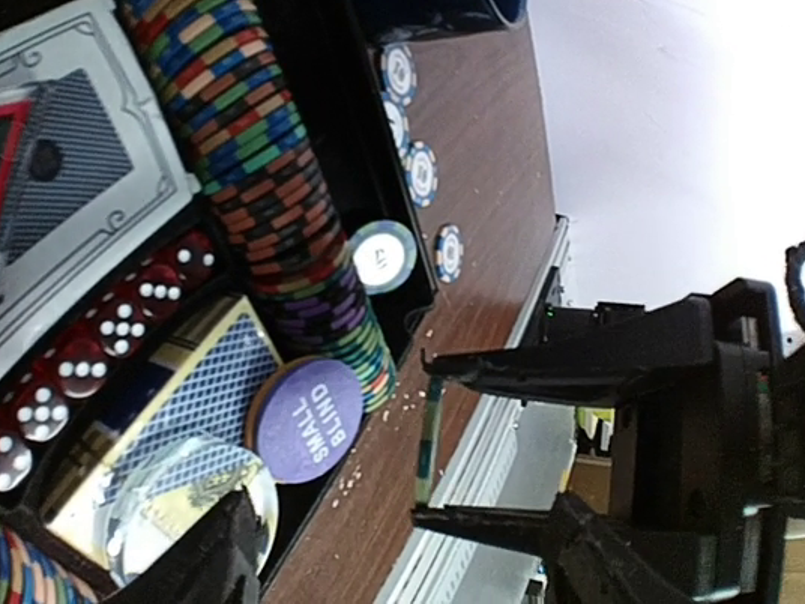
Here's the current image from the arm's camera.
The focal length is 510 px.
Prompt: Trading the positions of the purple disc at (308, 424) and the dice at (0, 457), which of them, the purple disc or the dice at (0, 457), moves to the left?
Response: The purple disc.

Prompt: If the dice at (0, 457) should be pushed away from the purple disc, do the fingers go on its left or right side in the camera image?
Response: Right.

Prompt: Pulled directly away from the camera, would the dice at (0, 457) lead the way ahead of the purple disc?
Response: No.

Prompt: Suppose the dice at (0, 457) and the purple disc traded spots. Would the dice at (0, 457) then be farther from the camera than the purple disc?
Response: Yes.

